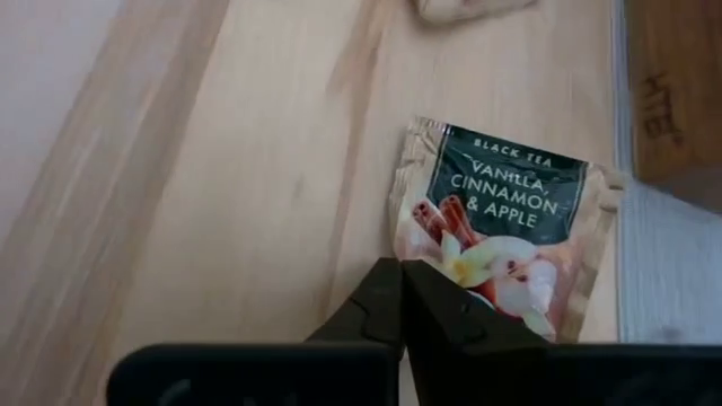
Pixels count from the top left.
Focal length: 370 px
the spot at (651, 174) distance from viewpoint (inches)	5.6
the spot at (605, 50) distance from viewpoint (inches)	6.1
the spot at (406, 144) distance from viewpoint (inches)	4.7
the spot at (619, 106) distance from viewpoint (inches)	5.9
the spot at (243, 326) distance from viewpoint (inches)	4.2
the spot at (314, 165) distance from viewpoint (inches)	4.7
